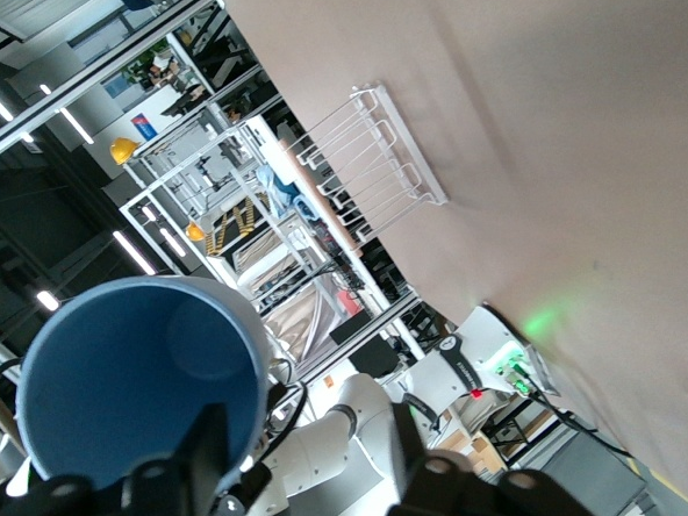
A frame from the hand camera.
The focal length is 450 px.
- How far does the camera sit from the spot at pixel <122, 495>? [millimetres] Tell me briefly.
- Close to 108 mm.
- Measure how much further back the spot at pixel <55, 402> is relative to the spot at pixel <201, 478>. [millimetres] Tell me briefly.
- I'd say 51 mm.
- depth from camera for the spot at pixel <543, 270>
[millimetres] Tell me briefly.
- It's roughly 660 mm from the lens.
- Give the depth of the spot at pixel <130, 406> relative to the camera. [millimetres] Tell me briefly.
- Roughly 204 mm from the viewpoint.
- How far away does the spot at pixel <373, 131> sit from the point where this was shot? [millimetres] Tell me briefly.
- It's roughly 876 mm from the lens.
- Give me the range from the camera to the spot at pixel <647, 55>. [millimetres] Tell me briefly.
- I'd say 306 mm.
